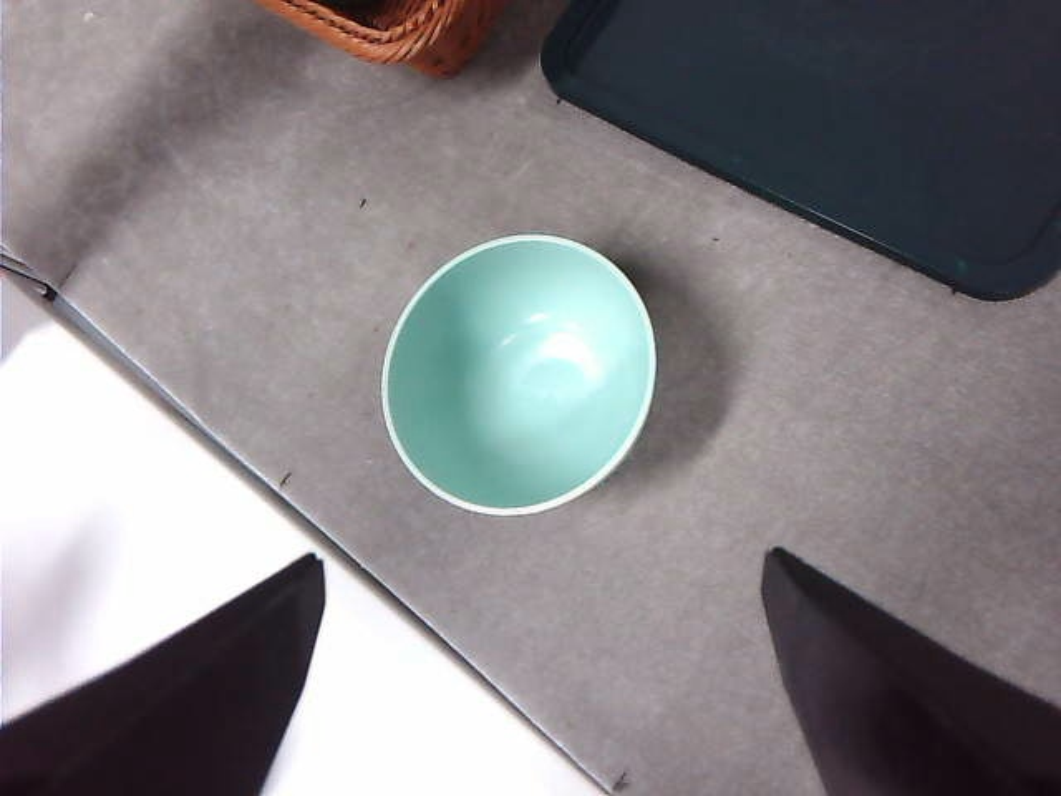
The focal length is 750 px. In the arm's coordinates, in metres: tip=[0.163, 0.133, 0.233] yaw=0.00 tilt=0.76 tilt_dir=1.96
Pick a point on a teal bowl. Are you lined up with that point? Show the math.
Teal bowl: pixel (519, 373)
Going straight down, the gripper lands at: (713, 618)
Offset right in the image ≈ -0.085 m
Offset up in the image ≈ 0.115 m
Image right, in the arm's axes = (cos(yaw), sin(yaw)) = (cos(0.00), sin(0.00)) = (1.000, 0.000)
Image up, in the arm's axes = (-sin(yaw), cos(yaw)) = (0.000, 1.000)
Move = offset right * image right + offset up * image up = -0.085 * (1.000, 0.000) + 0.115 * (0.000, 1.000) = (-0.085, 0.115) m
Goal = tip + move = (0.163, 0.133) + (-0.085, 0.115) = (0.078, 0.248) m
Distance to move = sqrt((-0.085)^2 + 0.115^2) = 0.143 m
Lined up (within 0.02 m)? 0.143 >= 0.02, so no
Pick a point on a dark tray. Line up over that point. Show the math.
Dark tray: pixel (829, 118)
Going straight down, the gripper lands at: (713, 618)
Offset right in the image ≈ 0.068 m
Offset up in the image ≈ 0.221 m
Image right, in the arm's axes = (cos(yaw), sin(yaw)) = (cos(0.00), sin(0.00)) = (1.000, 0.000)
Image up, in the arm's axes = (-sin(yaw), cos(yaw)) = (0.000, 1.000)
Move = offset right * image right + offset up * image up = 0.068 * (1.000, 0.000) + 0.221 * (0.000, 1.000) = (0.068, 0.221) m
Goal = tip + move = (0.163, 0.133) + (0.068, 0.221) = (0.231, 0.354) m
Distance to move = sqrt(0.068^2 + 0.221^2) = 0.231 m
Lined up already (within 0.02 m)? 0.231 >= 0.02, so no
